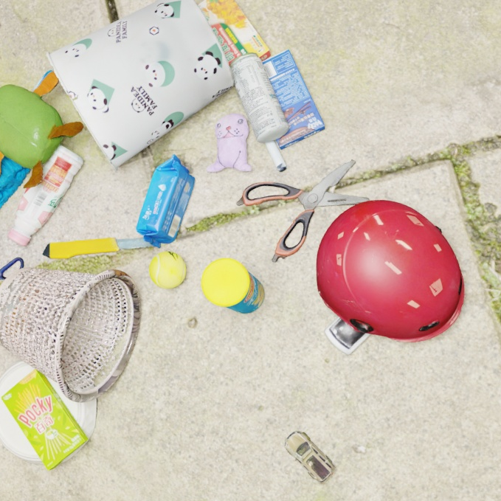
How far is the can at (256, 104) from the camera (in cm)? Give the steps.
Edges: (241, 56), (274, 141)
Actual size across the line of sight: about 15.5 cm
Size in pixels = sqrt((274 - 241)^2 + (141 - 56)^2) = 91 px
Focal length: about 680 px
Distance from the camera = focal length * actual size / size in pixels = 680 * 15.5 / 91 = 115.8 cm
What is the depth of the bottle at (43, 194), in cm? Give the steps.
Edges: (71, 150), (13, 241)
Actual size across the line of sight: about 20.0 cm
Size in pixels = sqrt((71 - 13)^2 + (241 - 150)^2) = 108 px
Distance from the camera = focal length * actual size / size in pixels = 680 * 20.0 / 108 = 125.9 cm
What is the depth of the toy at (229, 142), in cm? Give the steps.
Edges: (229, 113), (229, 168)
Actual size across the line of sight: about 9.6 cm
Size in pixels = 168 - 113 = 55 px
Distance from the camera = focal length * actual size / size in pixels = 680 * 9.6 / 55 = 118.7 cm
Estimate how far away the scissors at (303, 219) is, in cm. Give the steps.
Edges: (272, 259), (368, 200)
Actual size across the line of sight: about 19.4 cm
Size in pixels = sqrt((368 - 272)^2 + (259 - 200)^2) = 113 px
Distance from the camera = focal length * actual size / size in pixels = 680 * 19.4 / 113 = 116.7 cm
